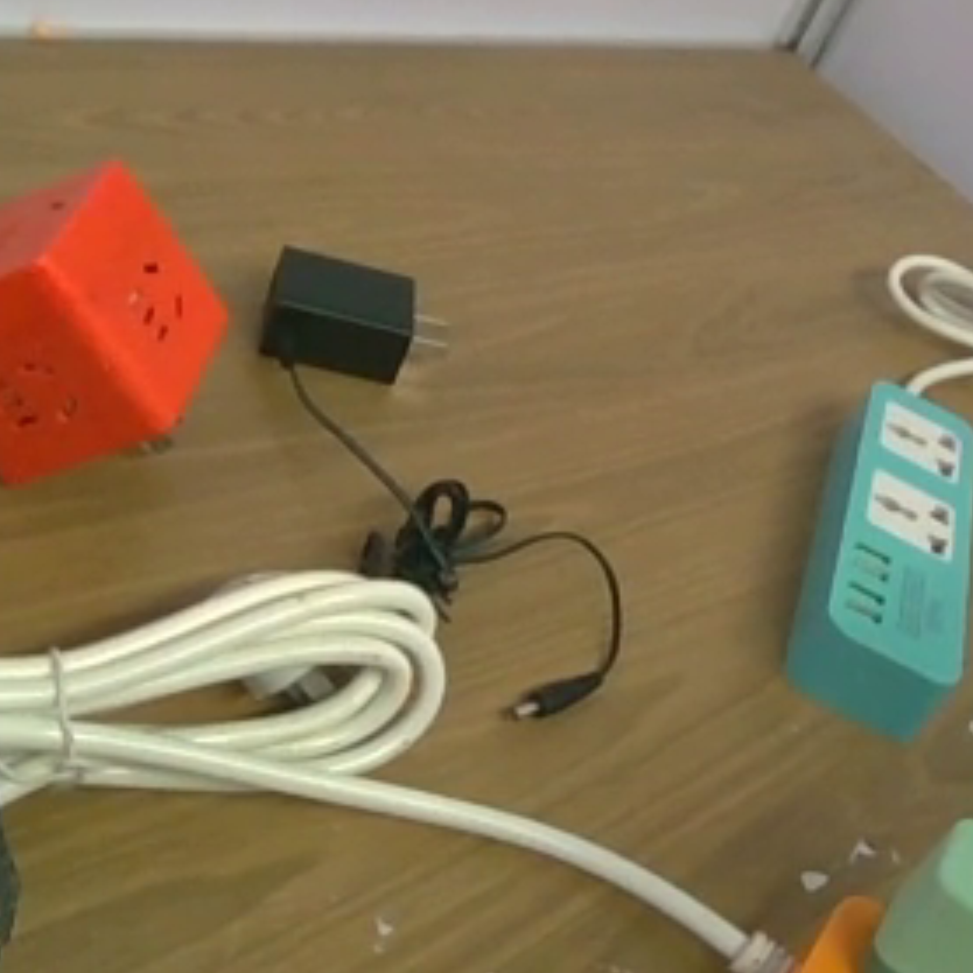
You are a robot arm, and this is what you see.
If a line-scan sensor read this frame column by column starting from the left edge, which would it capture first, the plug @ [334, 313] or the teal power strip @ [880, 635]? The plug.
Scanning the photo from top to bottom, do you reach the teal power strip after the cube @ [64, 320]? Yes.
Suppose a light puff of air blows the teal power strip slightly toward the camera's left. Do the teal power strip and the plug end up closer together or further apart? Closer together.
Swinging the camera right or left: which one points it more at the cube @ [64, 320]? Left.
